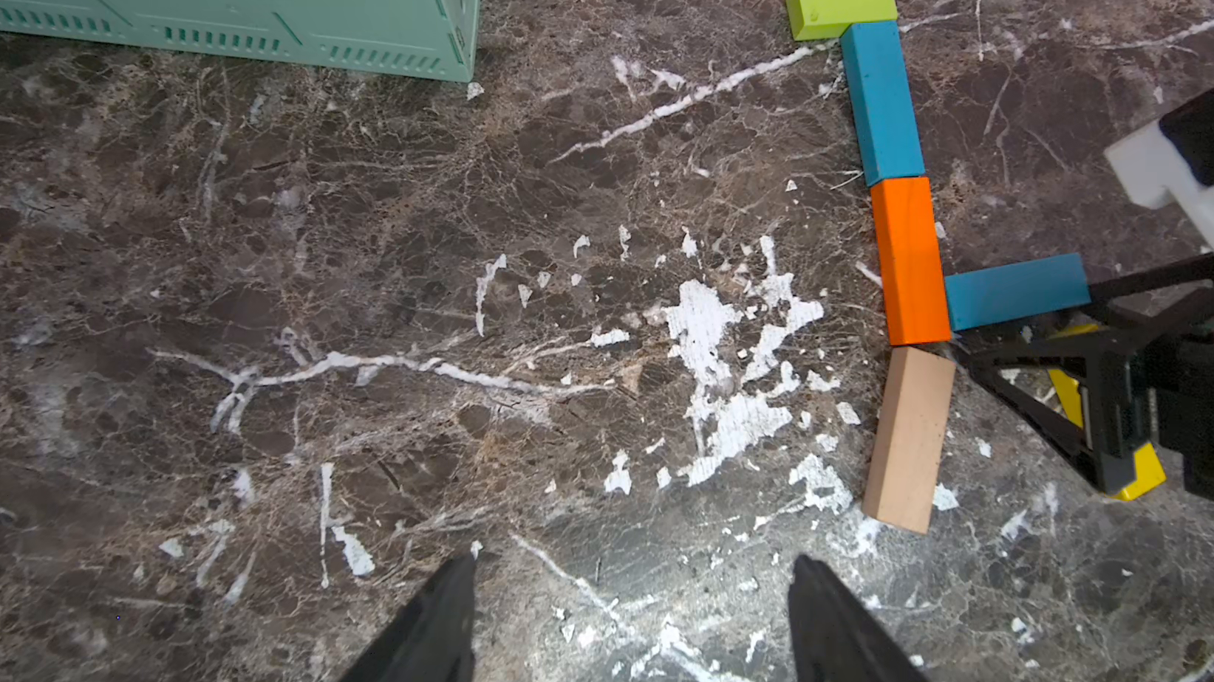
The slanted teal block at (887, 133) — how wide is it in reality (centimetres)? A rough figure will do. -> 3cm
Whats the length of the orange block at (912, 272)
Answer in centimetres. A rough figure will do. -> 9cm
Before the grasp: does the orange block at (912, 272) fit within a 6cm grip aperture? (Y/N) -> Y
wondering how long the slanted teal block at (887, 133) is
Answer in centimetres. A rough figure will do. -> 9cm
